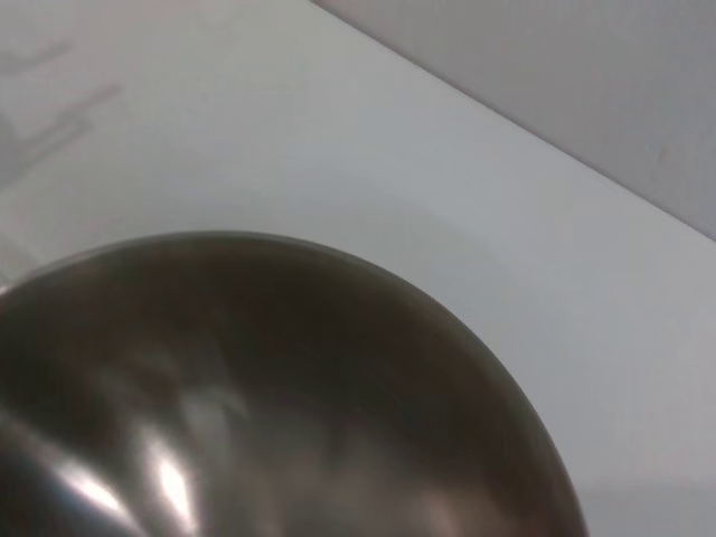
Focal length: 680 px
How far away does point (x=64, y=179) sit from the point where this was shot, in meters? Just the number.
0.339
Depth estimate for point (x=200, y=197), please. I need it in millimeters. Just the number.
343
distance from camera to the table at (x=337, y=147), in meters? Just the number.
0.371
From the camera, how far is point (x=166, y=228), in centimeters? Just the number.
33.0
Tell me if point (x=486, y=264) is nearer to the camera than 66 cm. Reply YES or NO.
YES.
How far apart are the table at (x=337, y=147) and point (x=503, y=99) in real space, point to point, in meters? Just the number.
0.102
